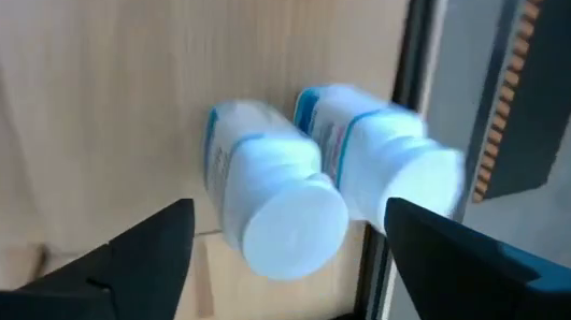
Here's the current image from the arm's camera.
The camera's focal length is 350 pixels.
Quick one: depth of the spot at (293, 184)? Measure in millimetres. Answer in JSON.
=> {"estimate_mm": 119}
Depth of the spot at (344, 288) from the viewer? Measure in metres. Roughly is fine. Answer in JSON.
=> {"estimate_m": 0.35}
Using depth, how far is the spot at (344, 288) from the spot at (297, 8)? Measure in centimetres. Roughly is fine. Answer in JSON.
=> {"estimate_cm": 27}
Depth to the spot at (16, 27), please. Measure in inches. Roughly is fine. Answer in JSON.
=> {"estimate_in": 5}
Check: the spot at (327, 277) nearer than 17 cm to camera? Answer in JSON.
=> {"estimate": false}
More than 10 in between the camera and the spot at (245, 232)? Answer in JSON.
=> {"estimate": false}
